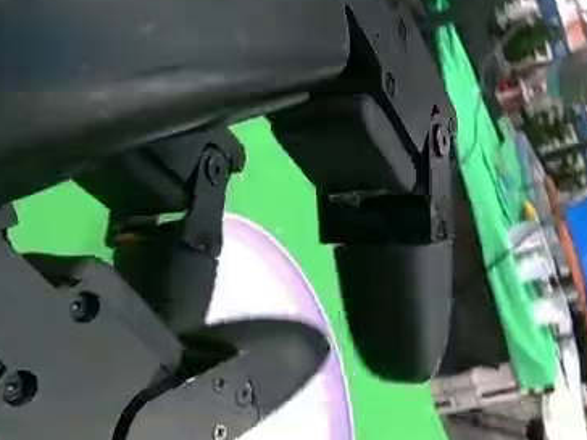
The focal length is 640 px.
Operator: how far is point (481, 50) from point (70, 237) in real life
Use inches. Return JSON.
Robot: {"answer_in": 42.0}
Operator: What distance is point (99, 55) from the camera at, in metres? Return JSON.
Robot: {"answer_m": 0.067}
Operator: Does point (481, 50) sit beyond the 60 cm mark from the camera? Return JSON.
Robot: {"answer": true}
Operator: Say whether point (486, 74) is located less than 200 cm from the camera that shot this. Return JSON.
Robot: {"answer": true}
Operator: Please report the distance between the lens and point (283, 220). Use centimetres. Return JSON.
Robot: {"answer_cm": 50.7}
